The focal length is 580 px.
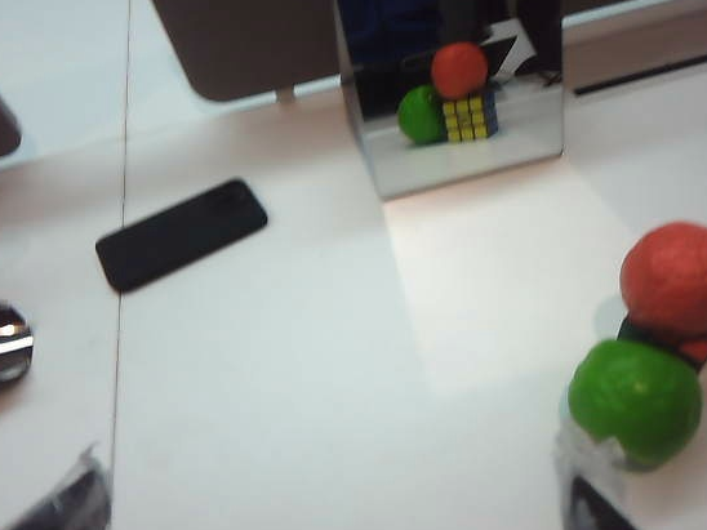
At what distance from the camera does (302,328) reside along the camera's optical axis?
20.22 inches

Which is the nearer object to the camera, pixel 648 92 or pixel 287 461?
pixel 287 461

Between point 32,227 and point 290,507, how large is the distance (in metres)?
0.436

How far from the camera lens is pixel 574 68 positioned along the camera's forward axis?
68.1 cm

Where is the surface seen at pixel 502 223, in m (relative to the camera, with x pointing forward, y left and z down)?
(0.551, -0.142, -0.039)

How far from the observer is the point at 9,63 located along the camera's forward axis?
89.6 cm

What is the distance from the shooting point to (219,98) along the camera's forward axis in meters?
0.700

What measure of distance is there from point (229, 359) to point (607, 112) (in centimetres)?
46.9

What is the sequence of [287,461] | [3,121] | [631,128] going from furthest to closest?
[3,121] > [631,128] > [287,461]

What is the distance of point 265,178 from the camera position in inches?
25.46

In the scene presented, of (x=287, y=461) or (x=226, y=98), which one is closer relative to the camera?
(x=287, y=461)

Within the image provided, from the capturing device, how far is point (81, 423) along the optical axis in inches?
19.26

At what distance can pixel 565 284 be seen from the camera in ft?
1.631

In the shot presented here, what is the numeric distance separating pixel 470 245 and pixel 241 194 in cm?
24.6

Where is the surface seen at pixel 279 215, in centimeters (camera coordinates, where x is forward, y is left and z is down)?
(60.6, 7.6, -5.1)

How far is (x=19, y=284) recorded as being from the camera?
0.603 meters

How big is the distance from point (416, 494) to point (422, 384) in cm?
8.4

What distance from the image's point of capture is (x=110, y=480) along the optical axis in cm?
45.3

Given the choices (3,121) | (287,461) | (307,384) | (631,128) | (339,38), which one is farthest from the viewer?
(3,121)

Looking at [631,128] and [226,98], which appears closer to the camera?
[631,128]

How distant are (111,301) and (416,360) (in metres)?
0.297

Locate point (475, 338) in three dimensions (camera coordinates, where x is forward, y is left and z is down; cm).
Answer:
(47.9, -10.1, 6.1)

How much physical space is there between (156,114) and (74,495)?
2.391ft
